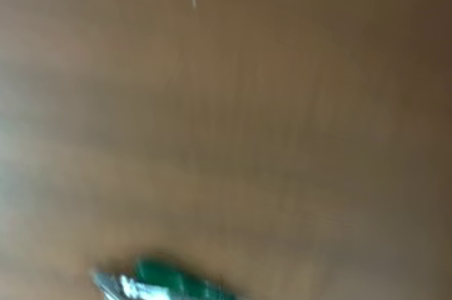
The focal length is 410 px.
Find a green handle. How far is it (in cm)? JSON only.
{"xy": [157, 273], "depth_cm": 28.0}
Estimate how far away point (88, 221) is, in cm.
28.5
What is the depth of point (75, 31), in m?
0.288
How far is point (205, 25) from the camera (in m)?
0.287
